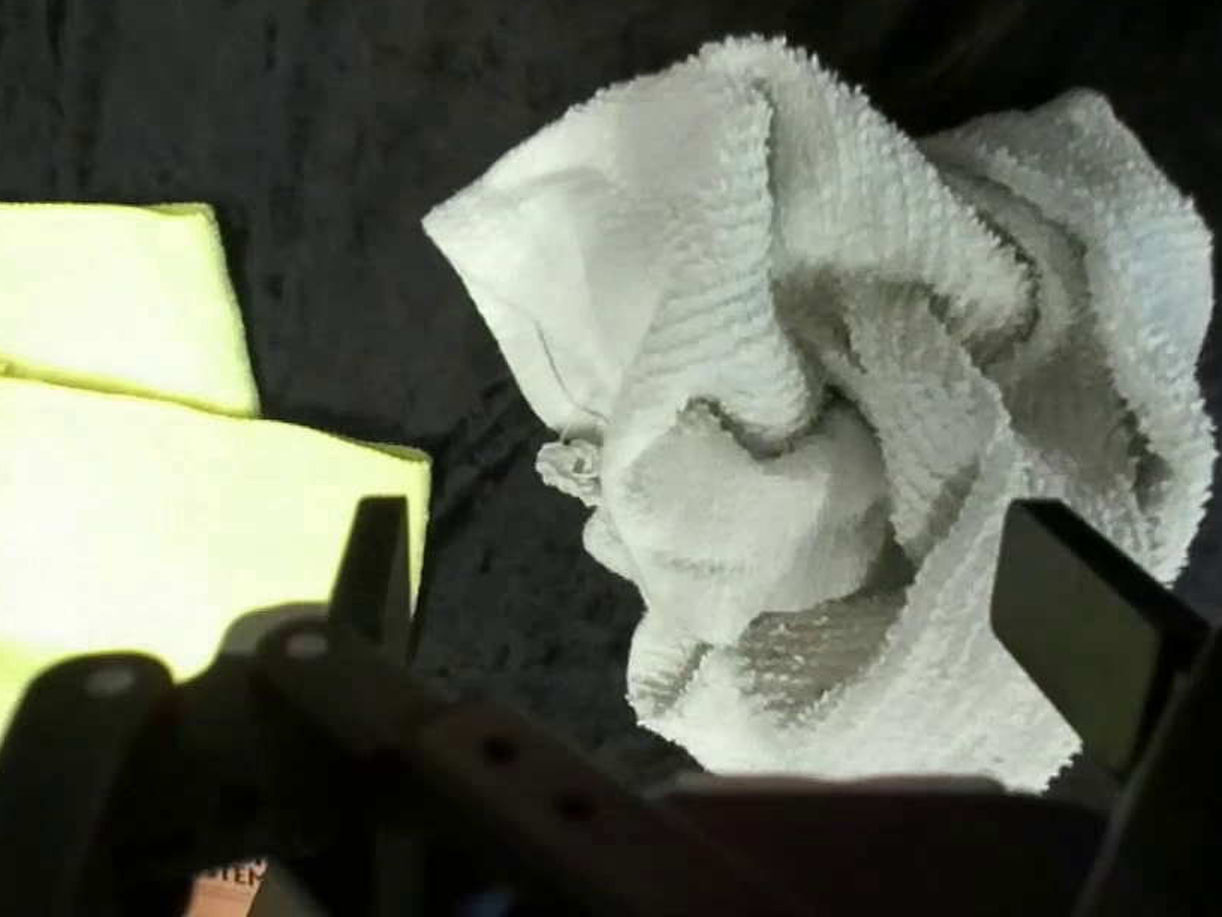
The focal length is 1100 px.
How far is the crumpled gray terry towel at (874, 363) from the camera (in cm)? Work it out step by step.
Actual size ~ 15.8 cm
Opposite edges: (735, 38), (1053, 779)
Apparent size = sqrt((1053 - 735)**2 + (779 - 38)**2) = 806 px
Distance = focal length * actual size / apparent size = 1100 * 15.8 / 806 = 21.6 cm
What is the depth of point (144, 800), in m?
0.098
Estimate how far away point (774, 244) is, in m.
0.230
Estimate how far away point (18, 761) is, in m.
0.096
